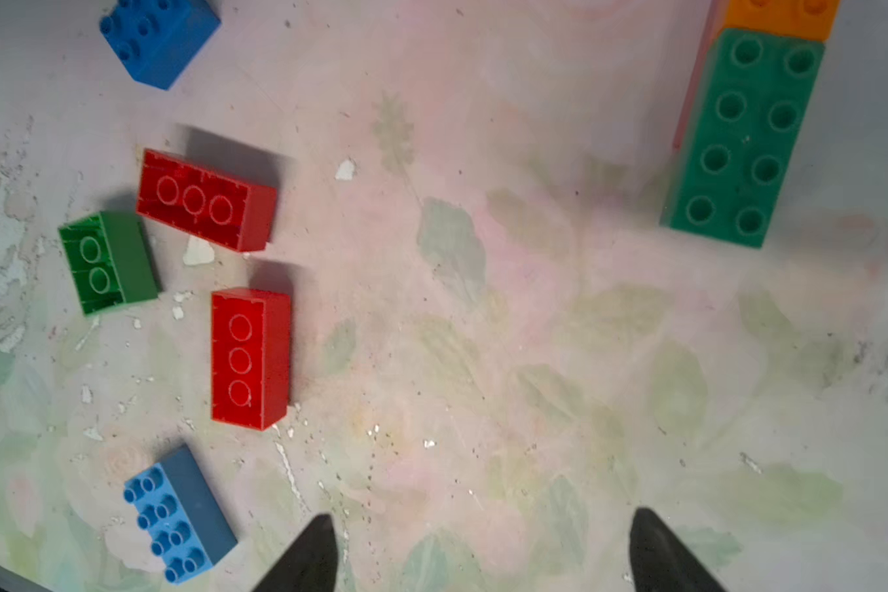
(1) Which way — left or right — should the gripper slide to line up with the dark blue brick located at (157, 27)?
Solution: left
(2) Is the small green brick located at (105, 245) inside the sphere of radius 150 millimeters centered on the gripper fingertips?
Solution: no
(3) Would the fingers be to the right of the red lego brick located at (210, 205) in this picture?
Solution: yes
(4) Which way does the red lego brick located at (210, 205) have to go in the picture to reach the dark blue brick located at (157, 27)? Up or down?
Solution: up
